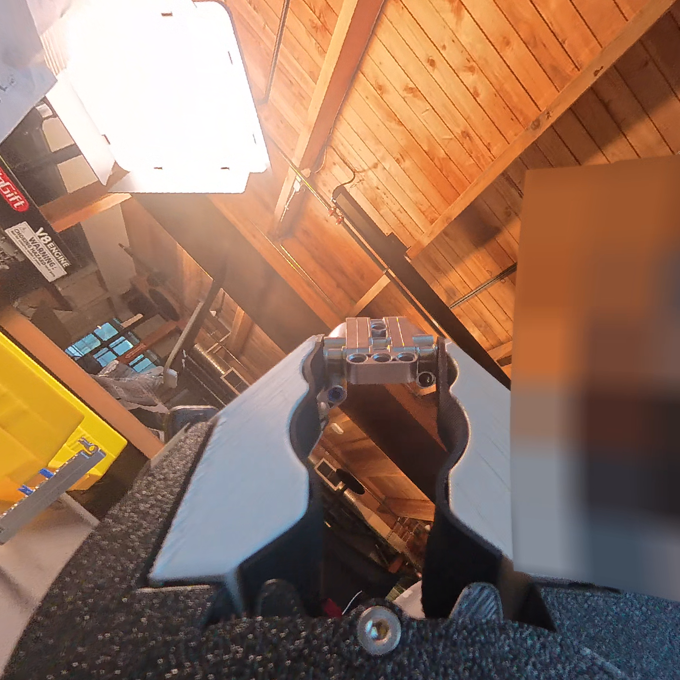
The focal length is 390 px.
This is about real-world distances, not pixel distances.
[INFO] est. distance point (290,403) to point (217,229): 481.0 cm
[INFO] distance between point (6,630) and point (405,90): 323.0 cm
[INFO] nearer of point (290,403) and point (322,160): point (290,403)
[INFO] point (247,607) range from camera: 6.3 cm
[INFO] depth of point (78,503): 61.2 cm
